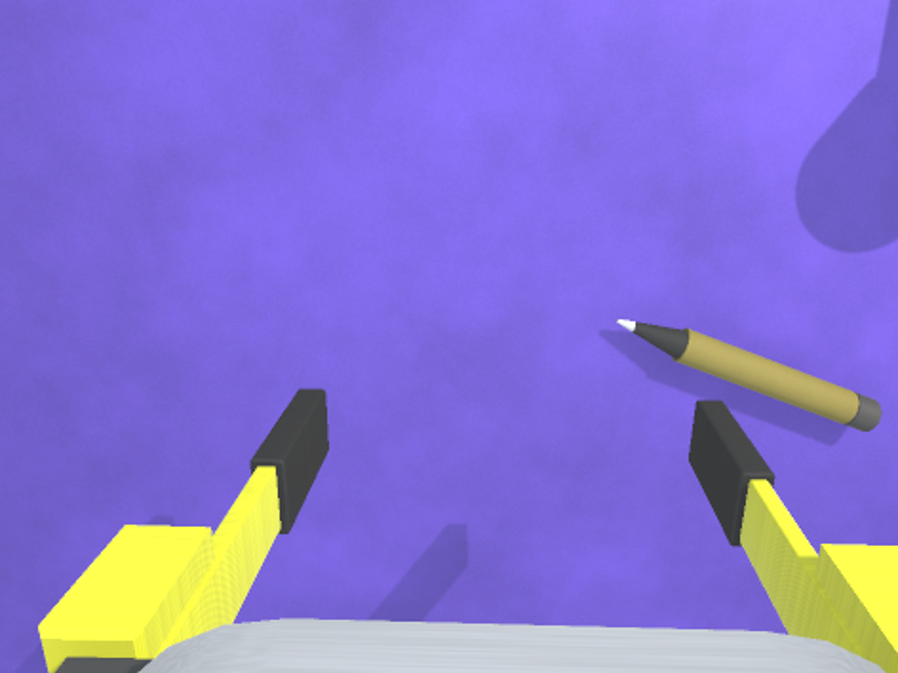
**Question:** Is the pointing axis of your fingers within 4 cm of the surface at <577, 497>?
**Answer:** no

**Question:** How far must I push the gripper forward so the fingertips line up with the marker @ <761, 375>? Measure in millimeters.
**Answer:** 64 mm

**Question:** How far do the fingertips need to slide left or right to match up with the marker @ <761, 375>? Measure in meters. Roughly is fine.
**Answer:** right: 0.09 m

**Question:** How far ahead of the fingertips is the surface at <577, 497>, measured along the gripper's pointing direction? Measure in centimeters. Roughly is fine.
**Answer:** 8 cm

